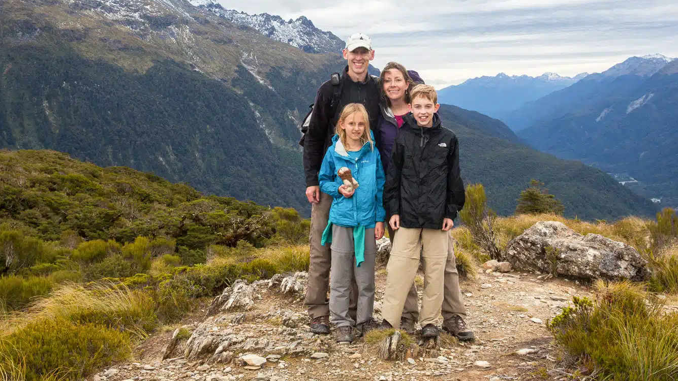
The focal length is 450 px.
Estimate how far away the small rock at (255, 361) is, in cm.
423.4
